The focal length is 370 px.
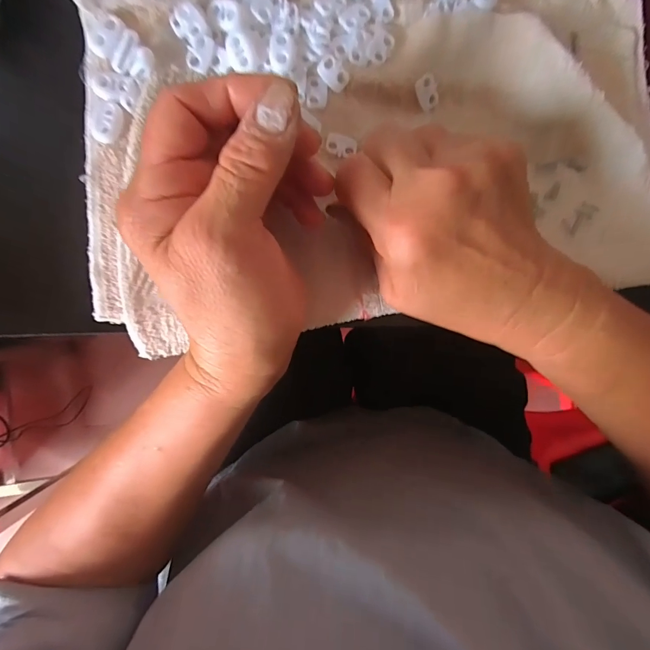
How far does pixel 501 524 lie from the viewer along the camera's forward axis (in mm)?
202

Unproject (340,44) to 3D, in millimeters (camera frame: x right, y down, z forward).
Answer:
(9, -160, 213)

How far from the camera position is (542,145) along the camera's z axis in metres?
0.230

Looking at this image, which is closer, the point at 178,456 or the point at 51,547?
the point at 178,456

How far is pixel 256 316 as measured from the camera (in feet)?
0.482

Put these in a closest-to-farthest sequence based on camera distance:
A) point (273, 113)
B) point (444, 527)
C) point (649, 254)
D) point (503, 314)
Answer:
point (273, 113)
point (503, 314)
point (444, 527)
point (649, 254)

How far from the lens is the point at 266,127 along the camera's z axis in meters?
0.137

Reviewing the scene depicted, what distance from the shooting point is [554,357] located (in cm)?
18.0

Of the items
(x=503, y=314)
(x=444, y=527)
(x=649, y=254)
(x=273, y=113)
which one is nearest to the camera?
(x=273, y=113)

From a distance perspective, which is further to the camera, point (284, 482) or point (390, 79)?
point (284, 482)

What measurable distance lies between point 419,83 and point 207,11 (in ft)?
0.406

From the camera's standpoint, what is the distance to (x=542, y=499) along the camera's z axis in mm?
240

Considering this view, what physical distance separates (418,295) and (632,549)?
191 millimetres

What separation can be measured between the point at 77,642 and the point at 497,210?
0.287 metres

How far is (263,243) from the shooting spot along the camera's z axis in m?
0.145

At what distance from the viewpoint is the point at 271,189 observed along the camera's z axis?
0.466 ft

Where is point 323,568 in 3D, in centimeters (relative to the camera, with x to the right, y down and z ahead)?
(-0.1, 11.9, 18.2)

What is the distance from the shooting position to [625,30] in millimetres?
244

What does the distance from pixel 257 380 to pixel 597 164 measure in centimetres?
24.1

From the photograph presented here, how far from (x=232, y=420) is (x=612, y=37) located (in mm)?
337

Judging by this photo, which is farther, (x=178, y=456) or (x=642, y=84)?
(x=642, y=84)

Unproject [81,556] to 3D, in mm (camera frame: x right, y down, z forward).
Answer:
(-140, 134, 215)

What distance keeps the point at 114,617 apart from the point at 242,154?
24.9 cm
